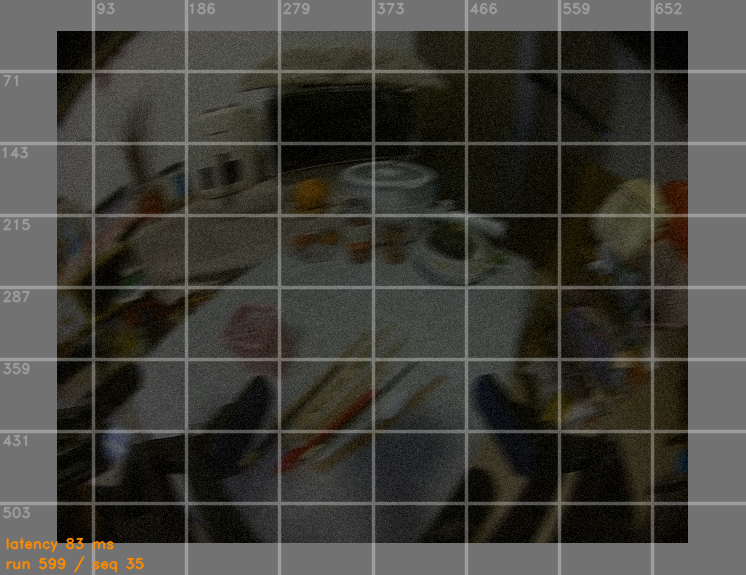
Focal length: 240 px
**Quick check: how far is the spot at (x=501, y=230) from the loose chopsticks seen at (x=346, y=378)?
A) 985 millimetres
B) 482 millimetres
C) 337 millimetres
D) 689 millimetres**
B

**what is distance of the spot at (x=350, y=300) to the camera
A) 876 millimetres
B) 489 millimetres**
B

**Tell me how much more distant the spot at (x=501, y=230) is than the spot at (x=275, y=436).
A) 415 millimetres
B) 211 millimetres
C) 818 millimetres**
B

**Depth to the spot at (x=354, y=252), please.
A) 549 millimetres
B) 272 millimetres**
A

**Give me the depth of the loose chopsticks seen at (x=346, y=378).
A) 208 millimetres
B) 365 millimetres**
B

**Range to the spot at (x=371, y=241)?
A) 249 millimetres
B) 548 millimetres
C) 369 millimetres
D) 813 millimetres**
B

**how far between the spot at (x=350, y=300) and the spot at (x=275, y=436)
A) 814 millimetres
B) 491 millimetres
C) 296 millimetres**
C

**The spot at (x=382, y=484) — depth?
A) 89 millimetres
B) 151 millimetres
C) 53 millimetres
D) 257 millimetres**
D

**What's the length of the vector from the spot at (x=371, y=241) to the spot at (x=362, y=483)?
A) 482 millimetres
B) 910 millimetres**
A

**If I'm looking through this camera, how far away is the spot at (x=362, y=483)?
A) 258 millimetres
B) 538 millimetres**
A

